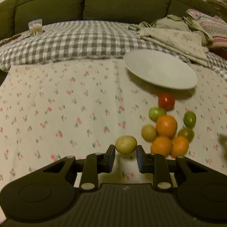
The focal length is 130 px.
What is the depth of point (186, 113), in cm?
24.8
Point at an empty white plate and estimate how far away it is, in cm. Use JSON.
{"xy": [160, 70], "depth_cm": 37.2}
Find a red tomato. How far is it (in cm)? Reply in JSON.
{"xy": [166, 101], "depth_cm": 25.7}
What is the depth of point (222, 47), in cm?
46.5
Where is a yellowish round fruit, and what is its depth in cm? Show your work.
Location: (126, 144)
Edge pixels: (114, 145), (137, 145)
Apparent span = 137 − 114 = 23 px
True span ≈ 2.6 cm
Distance from the camera = focal length × true span / apparent span = 130 × 2.6 / 23 = 14.7 cm
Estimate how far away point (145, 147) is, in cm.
20.8
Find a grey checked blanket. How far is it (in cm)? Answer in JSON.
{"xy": [66, 42], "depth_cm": 34.3}
